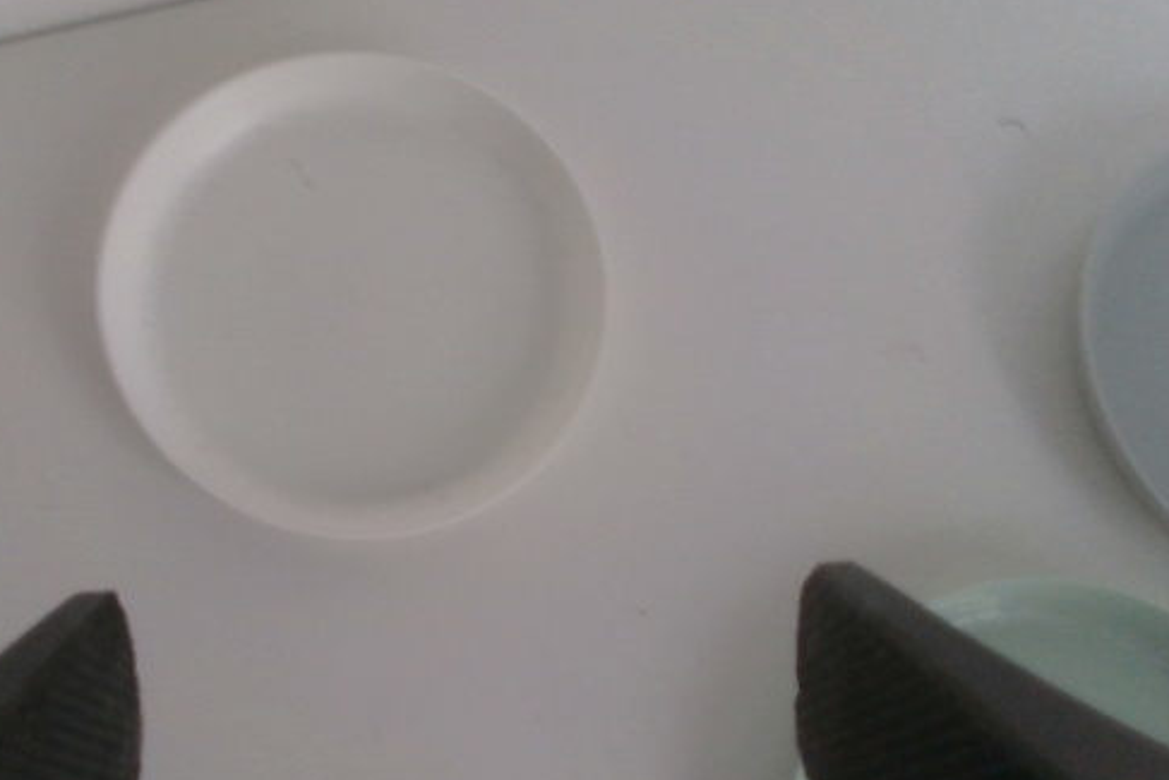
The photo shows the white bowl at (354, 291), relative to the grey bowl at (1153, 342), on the left.
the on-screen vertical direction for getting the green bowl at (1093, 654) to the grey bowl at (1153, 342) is up
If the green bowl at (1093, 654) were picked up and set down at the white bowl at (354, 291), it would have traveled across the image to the left.
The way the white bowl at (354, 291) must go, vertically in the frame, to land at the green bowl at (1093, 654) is down.
